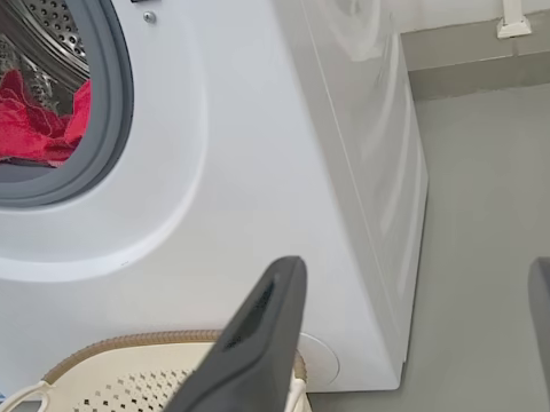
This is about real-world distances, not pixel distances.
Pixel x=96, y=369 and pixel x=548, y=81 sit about 0.957 m from each other.
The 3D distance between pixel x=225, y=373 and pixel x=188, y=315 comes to 0.503 m.
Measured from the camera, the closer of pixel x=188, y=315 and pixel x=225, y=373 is pixel x=225, y=373.
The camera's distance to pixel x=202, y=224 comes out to 0.491 m.
